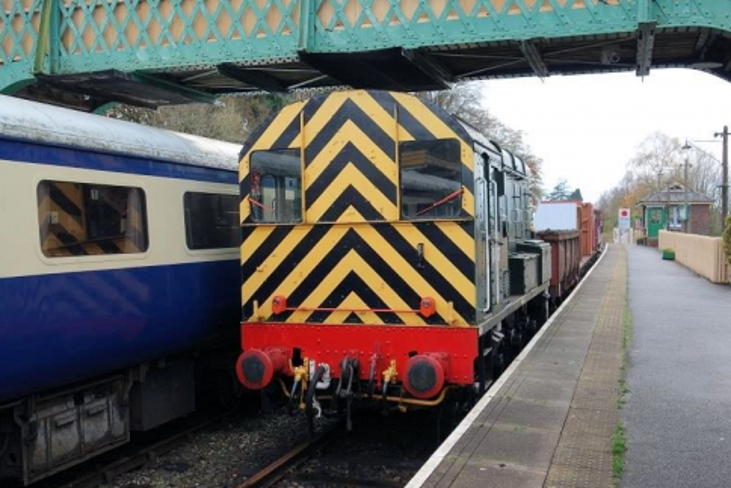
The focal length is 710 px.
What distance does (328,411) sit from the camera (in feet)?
23.5

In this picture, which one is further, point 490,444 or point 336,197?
point 336,197

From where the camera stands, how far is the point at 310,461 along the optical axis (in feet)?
22.0

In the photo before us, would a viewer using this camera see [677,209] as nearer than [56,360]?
No

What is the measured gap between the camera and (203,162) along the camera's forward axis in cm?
769

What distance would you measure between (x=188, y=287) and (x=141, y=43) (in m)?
3.43

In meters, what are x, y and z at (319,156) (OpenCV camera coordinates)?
(-0.43, -0.83, 6.64)

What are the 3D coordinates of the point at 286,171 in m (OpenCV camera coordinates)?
(-0.77, -0.70, 6.83)

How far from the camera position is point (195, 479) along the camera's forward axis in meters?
6.33

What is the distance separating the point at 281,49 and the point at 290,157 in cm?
196

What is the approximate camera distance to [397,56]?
8106 mm

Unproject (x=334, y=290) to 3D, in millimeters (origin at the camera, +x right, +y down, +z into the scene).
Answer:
(-286, 433, 6523)

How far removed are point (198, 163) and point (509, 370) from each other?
422 centimetres

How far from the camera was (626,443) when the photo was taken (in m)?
5.77

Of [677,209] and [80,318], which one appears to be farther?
[677,209]

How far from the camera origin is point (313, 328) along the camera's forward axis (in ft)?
21.1

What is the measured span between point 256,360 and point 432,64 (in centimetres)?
430

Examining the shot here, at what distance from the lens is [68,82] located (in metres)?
9.29

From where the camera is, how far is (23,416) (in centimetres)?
554

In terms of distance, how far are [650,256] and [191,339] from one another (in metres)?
38.8

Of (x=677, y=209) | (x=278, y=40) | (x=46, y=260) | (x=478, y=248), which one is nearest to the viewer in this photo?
(x=46, y=260)

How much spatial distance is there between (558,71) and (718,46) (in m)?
1.94

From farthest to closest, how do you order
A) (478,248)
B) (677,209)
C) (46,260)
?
(677,209) → (478,248) → (46,260)
